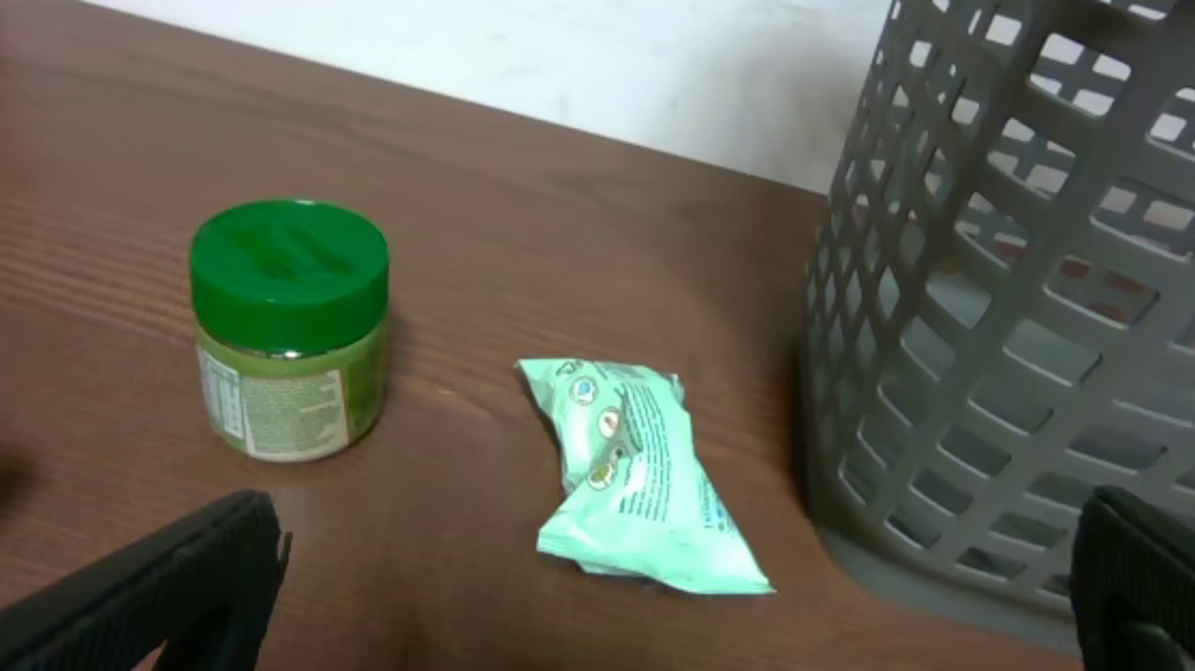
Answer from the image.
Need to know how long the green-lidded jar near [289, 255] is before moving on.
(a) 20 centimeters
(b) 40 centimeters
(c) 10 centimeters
(c) 10 centimeters
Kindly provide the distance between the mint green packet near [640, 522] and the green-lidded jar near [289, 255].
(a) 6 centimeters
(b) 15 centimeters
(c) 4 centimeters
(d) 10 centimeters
(b) 15 centimeters
